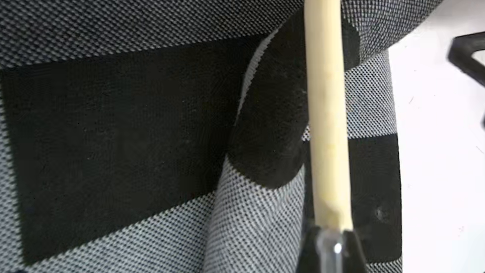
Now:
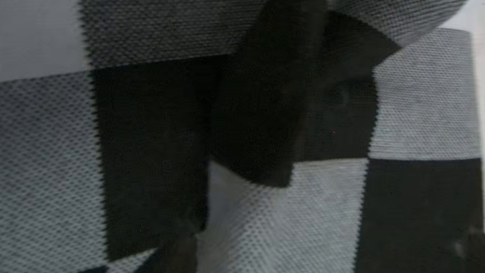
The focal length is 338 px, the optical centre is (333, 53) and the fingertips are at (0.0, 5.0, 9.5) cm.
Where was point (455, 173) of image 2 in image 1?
[373, 148]
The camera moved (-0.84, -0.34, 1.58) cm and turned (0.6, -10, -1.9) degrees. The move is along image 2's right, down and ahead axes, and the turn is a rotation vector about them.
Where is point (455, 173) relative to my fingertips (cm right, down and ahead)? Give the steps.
Match in image 1: (373, 148)
Lens distortion: small
Corrected for the turn = (373, 148) rotated by (-0.6, 10, 1.9) degrees = (432, 158)
Parallax in x = 432 − 455 = -23 px
Pixels from centre = 432 − 333 = 99 px
Depth = (focal length × move right − pixels from centre × move ahead) ÷ parallax = (338 × (-0.84) − 99 × 1.58) ÷ (-23) = (-283.92 − 156.42) ÷ (-23) = -440.34 ÷ (-23) = 19.1 cm
Right of the camera ≈ 6.9 cm
Down from the camera ≈ 6.4 cm
From the fingertips = (right, down, depth) − fingertips = (6.9, 6.4, 19.1) − (0.0, 5.0, 9.5) = (6.9, 1.4, 9.6) cm
Is that point where the fingertips would close? no
